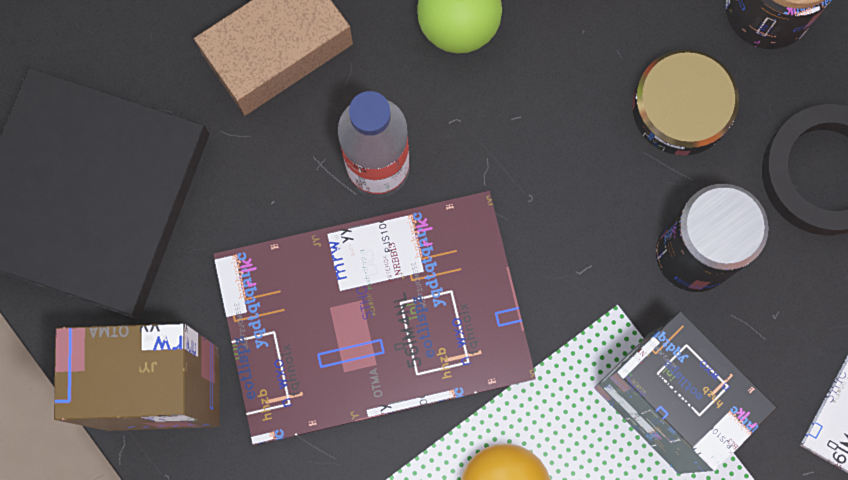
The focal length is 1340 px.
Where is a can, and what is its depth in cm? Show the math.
Position in the image: (685, 102)
Endpoints: (647, 139), (722, 64)
Size in the image = √((722 - 647)² + (139 - 64)²) = 106 px
Real size ≈ 8.9 cm
Depth = focal length × real size / size in the image = 1340 × 8.9 / 106 = 112.5 cm
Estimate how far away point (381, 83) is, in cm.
115.7
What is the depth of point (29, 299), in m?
1.122
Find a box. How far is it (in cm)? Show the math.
Position in the image: (685, 397)
Endpoints: (634, 347), (735, 448)
Size in the image = √((735 - 634)² + (448 - 347)²) = 143 px
Real size ≈ 10.0 cm
Depth = focal length × real size / size in the image = 1340 × 10.0 / 143 = 93.7 cm
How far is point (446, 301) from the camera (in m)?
1.110
